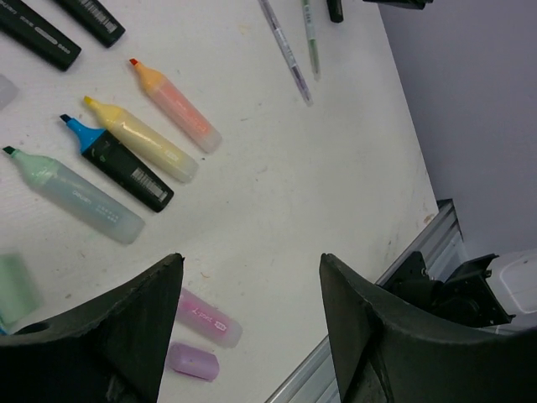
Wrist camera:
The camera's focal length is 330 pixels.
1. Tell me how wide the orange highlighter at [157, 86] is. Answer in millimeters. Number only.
23
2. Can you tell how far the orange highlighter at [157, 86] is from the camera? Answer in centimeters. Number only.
28
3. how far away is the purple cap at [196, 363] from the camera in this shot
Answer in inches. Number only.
10
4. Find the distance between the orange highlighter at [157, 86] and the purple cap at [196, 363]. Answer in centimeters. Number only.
23
